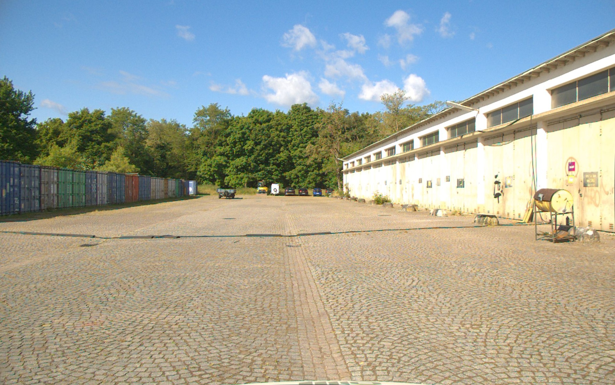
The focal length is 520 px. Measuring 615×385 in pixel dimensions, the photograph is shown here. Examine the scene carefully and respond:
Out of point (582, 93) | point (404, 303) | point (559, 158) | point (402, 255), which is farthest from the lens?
point (559, 158)

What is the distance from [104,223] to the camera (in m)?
22.7

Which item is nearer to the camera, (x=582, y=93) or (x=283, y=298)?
(x=283, y=298)

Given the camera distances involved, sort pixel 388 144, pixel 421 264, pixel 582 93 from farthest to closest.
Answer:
1. pixel 388 144
2. pixel 582 93
3. pixel 421 264

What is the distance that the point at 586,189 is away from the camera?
17073mm

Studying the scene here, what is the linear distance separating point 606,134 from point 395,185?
2913 cm

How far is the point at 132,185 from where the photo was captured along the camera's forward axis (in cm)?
4913

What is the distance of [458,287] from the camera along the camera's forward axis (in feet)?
25.8

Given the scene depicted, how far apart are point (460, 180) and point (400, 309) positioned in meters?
23.6

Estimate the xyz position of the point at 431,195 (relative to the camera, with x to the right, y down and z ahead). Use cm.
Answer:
(794, 36, 3453)

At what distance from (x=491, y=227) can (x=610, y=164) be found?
13.1ft

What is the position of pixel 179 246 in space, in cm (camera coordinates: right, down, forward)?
(-355, 147, 1383)

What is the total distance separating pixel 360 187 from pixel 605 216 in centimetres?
4863

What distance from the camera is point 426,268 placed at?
9.76 metres

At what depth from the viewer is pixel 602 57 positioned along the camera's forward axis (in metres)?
16.0

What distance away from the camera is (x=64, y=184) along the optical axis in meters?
32.8

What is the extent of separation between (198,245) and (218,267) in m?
4.36

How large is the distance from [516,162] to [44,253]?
18.2m

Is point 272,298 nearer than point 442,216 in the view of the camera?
Yes

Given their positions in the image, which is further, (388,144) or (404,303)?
(388,144)

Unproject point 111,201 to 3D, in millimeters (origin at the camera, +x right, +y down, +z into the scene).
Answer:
(-16509, 900, 42459)

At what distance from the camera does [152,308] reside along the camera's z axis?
21.5ft

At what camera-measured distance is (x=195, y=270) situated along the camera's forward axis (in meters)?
9.84
